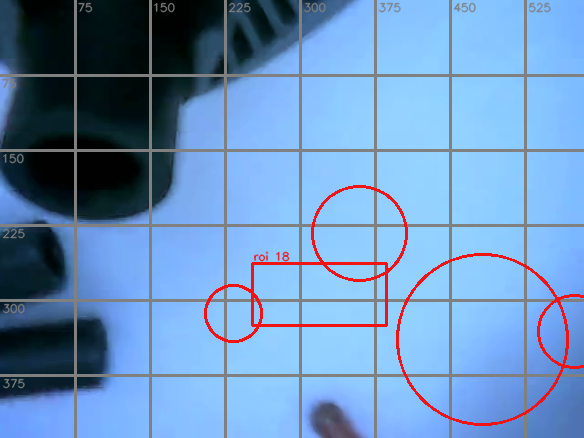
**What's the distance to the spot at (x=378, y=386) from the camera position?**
About 19.0 cm.

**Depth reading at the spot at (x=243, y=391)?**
About 19.4 cm.

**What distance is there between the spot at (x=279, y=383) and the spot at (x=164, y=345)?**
About 6.1 cm.

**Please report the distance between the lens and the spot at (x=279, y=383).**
About 19.4 cm.

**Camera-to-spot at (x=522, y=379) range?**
About 18.7 cm.

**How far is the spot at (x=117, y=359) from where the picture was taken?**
About 20.6 cm.

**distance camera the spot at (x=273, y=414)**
About 18.7 cm.

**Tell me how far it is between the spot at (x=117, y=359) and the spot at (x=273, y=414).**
About 8.2 cm.

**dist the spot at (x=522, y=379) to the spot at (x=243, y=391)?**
About 12.7 cm.

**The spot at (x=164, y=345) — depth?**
About 20.7 cm.

